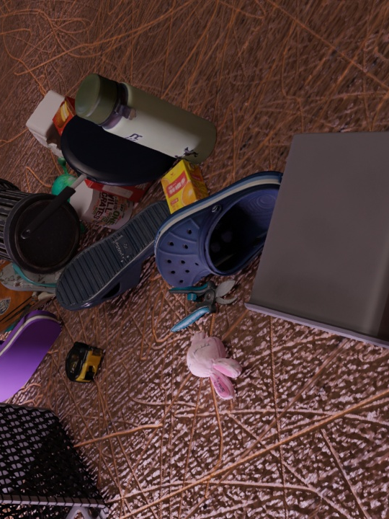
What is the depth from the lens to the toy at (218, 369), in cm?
92.4
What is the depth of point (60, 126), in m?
1.185
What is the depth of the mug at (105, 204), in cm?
120.8
